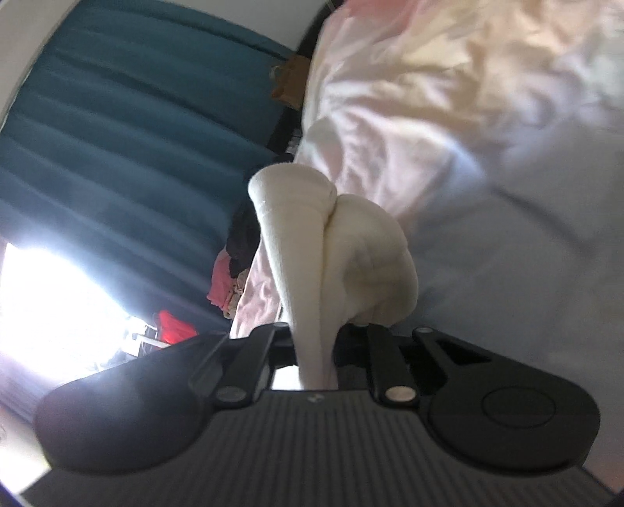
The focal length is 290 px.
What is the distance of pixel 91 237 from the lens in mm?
1128

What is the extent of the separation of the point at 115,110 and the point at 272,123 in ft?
2.70

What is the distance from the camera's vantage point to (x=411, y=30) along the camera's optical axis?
296mm

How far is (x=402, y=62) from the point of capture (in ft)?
0.96

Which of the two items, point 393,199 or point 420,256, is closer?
point 420,256

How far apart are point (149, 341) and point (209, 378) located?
4.039 feet

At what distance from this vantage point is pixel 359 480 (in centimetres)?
3.6

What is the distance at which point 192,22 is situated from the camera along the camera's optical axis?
1074 mm

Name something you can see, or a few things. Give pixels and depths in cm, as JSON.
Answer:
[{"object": "sheet", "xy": [507, 234], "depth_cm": 13.6}]

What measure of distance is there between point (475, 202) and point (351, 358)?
0.443 ft

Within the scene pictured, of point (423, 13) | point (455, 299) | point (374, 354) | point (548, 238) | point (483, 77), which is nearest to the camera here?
point (374, 354)

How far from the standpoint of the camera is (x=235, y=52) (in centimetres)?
120.1

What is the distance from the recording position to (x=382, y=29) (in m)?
0.35

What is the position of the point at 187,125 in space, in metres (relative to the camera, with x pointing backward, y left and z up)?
(-1.197, 0.618, 0.573)

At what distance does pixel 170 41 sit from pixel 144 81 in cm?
25.6

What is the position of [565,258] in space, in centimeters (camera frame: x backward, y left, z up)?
(-10.0, -11.8, -0.6)

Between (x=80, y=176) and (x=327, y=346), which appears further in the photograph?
(x=80, y=176)

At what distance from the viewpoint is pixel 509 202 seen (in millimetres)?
142
